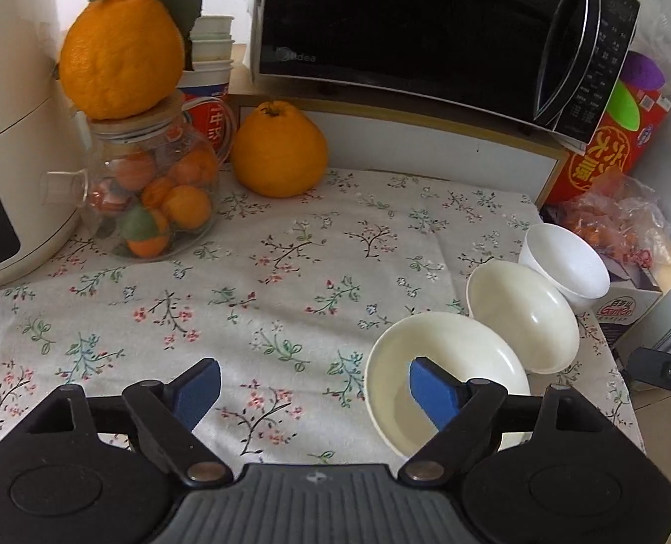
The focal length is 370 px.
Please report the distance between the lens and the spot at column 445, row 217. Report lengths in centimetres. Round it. 43 cm
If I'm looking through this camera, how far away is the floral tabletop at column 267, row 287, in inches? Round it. 12 in
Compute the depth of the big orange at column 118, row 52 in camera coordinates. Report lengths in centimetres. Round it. 18 cm
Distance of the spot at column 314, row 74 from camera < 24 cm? nope
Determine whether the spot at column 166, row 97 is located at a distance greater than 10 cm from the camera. yep
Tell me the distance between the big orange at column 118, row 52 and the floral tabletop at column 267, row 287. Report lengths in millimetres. 218 mm
